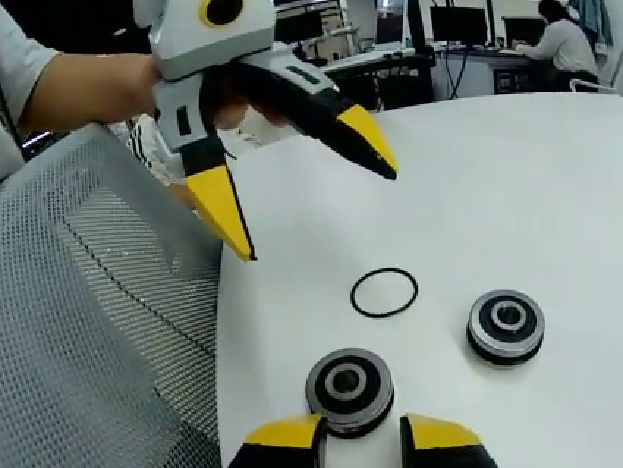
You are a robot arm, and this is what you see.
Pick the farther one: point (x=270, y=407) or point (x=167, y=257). point (x=167, y=257)
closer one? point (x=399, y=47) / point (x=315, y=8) point (x=399, y=47)
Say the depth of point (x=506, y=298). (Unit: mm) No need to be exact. 139
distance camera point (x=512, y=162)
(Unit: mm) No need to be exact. 297
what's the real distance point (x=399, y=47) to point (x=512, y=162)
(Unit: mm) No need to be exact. 462
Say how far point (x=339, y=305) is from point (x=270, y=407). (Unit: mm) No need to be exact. 79
